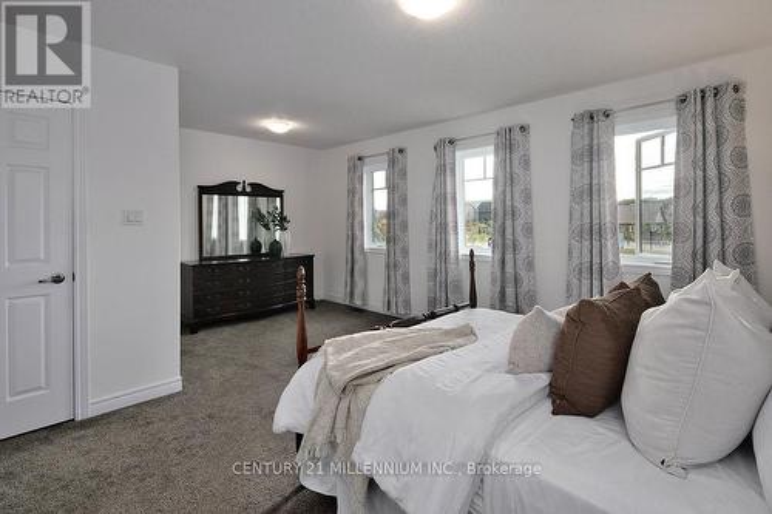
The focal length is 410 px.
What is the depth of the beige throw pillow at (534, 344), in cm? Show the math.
Edge pixels: (539, 305), (519, 373)
Physical size ≈ 26.8 cm
Size in pixels = √((539 - 519)² + (373 - 305)²) = 71 px
Distance from the camera = focal length · physical size / size in pixels = 410 · 26.8 / 71 = 154.8 cm
